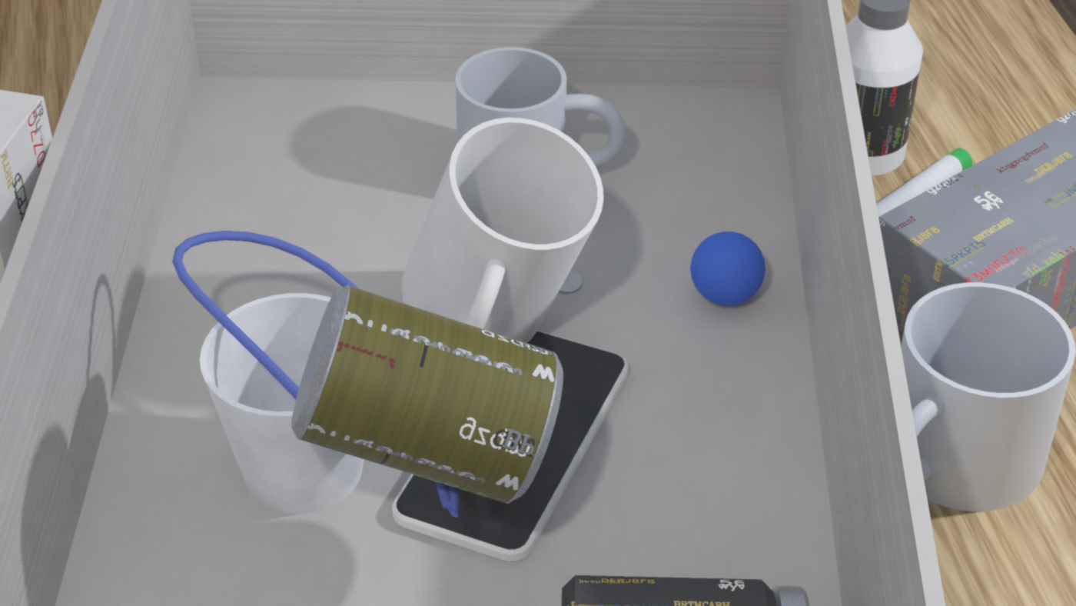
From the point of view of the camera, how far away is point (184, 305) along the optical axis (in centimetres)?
108.0

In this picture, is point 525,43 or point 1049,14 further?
point 1049,14

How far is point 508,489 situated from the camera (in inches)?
33.66

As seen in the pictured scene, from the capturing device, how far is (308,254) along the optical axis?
97.4 cm

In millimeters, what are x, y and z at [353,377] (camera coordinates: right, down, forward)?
(-82, 33, 826)

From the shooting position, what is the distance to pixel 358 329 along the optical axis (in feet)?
2.73

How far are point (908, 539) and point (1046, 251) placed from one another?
1.062 ft

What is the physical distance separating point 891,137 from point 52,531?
1.842 ft

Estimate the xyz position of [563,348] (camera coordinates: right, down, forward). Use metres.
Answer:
(0.014, 0.025, 1.043)

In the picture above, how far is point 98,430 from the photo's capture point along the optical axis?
3.266ft

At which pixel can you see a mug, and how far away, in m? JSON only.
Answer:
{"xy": [977, 426], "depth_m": 0.929}

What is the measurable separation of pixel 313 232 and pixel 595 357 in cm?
20.4

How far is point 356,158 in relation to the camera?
1.18m

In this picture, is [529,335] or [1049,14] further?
[1049,14]

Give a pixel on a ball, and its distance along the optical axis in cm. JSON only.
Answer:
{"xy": [728, 268], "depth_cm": 105.3}

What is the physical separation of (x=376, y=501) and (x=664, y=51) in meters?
0.41

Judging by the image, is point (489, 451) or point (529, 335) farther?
point (529, 335)

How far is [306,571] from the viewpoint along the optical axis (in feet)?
3.06

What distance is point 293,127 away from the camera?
1.21m
